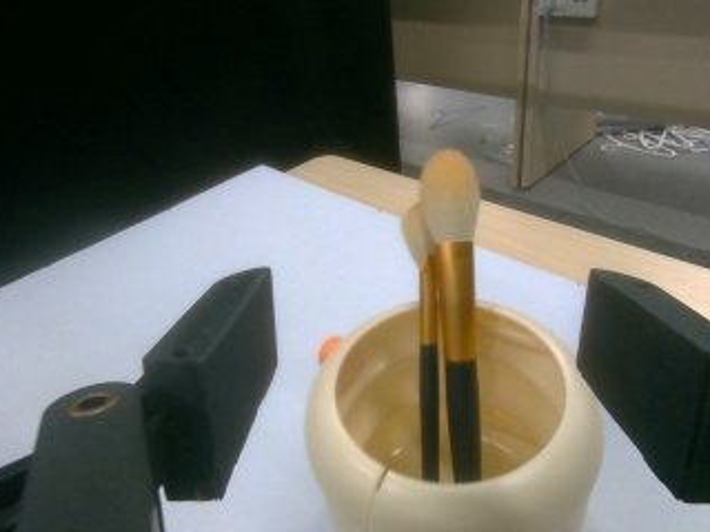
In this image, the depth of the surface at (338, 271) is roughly 38.8 centimeters.
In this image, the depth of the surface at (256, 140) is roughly 94.1 centimeters.
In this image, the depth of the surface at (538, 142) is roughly 169.7 centimeters.
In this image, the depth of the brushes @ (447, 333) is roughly 18.0 centimeters.
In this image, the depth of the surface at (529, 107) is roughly 158.2 centimeters.
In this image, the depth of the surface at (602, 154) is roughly 193.4 centimeters.
